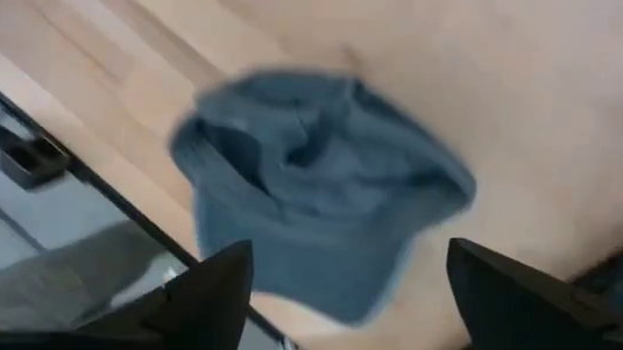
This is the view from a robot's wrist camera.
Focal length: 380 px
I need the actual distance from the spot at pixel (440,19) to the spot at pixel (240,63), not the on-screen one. About 15.2 centimeters
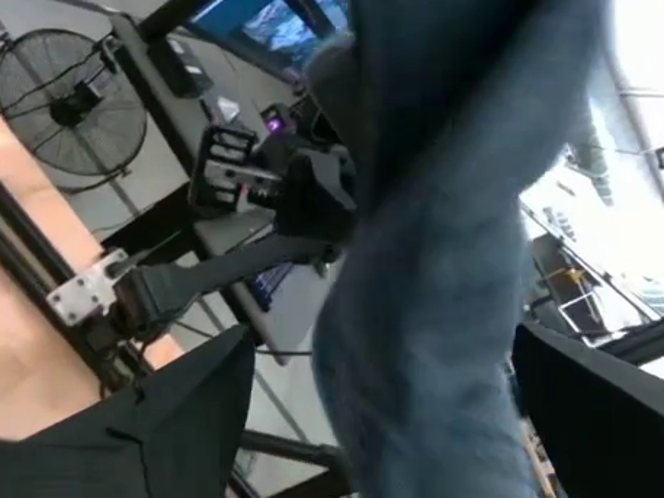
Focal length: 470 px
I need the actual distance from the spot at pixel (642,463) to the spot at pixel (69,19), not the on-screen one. About 349.0 centimeters
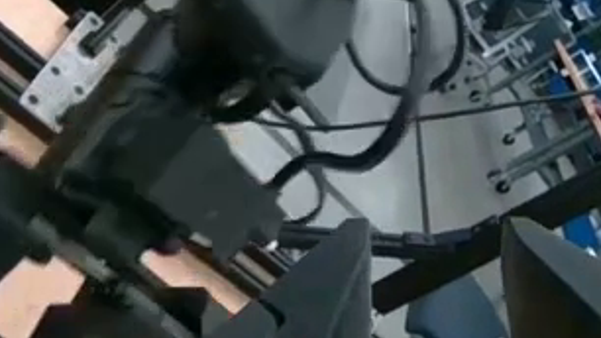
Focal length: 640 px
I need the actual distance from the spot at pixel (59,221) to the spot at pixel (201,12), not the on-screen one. About 9.8 centimeters
